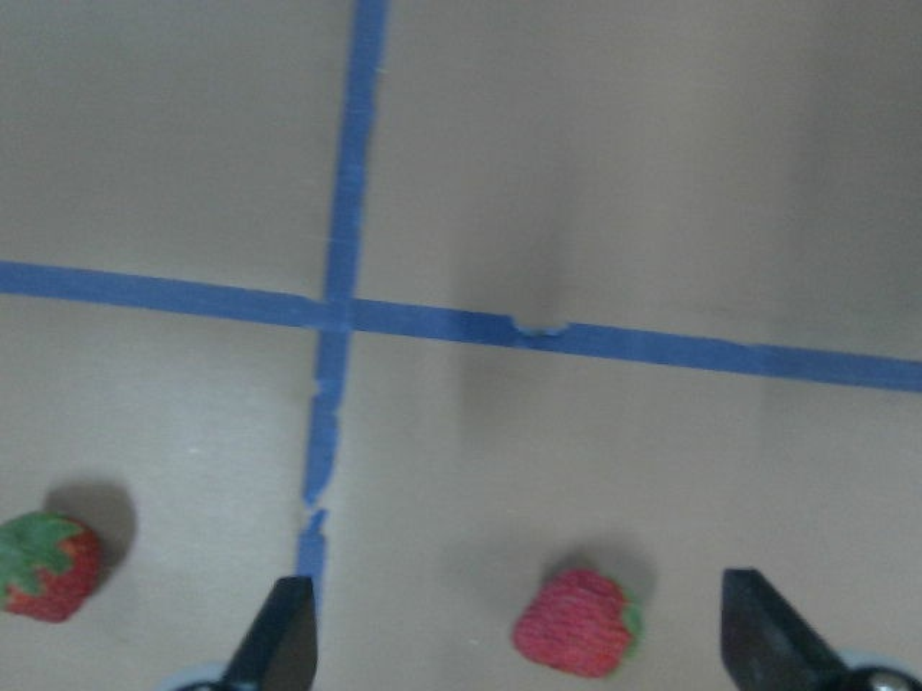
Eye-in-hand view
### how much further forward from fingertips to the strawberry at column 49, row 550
3.0 centimeters

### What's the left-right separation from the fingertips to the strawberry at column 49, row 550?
13.2 centimeters to the left

